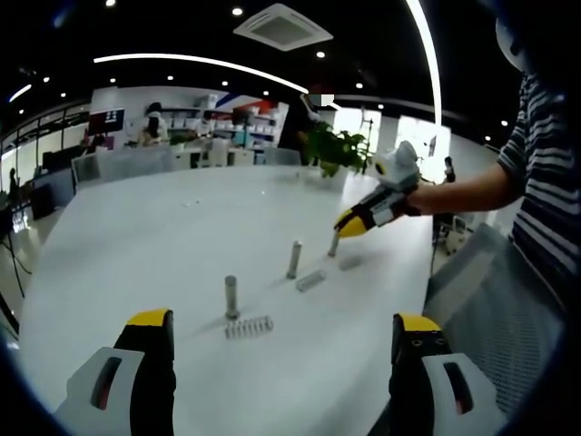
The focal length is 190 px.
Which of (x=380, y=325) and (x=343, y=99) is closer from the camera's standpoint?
(x=380, y=325)

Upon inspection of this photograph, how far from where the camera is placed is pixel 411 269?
33.5cm

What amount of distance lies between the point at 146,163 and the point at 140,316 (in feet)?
3.777

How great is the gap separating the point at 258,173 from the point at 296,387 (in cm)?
107.2

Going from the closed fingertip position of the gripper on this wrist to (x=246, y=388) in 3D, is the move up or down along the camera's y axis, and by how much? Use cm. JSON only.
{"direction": "down", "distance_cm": 8.6}

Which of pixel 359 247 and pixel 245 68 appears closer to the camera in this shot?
pixel 359 247

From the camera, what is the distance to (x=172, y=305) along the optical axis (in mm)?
192

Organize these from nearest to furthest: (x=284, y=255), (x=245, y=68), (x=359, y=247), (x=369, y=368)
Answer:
(x=369, y=368)
(x=284, y=255)
(x=359, y=247)
(x=245, y=68)

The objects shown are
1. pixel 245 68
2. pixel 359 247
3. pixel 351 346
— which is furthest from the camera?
pixel 245 68

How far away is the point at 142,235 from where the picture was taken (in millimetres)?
314

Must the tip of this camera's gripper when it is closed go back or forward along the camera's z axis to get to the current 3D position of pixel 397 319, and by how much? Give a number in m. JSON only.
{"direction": "back", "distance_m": 0.022}

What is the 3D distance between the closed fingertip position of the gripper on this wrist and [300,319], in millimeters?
110

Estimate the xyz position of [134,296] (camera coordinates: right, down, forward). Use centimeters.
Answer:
(-20.3, 9.4, 18.2)

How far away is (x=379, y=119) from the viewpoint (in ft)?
13.773

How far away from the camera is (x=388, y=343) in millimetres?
178

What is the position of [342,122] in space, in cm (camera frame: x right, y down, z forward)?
(160.1, -302.0, 488.7)

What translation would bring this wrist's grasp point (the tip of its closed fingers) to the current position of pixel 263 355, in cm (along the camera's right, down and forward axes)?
(-2.8, 7.1, 4.4)

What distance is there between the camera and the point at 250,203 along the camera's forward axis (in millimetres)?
561

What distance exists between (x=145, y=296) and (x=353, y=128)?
5.729 metres

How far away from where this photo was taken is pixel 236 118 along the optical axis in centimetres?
360.4

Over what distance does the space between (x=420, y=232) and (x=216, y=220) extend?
63.0cm

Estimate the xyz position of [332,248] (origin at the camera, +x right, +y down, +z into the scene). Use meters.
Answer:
(0.083, 0.042, 0.349)

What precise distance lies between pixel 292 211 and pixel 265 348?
0.418 metres

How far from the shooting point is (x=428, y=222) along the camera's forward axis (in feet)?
2.251

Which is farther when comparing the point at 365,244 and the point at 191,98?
the point at 191,98

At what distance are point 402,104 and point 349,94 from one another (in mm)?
1419

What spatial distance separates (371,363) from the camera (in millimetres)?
154
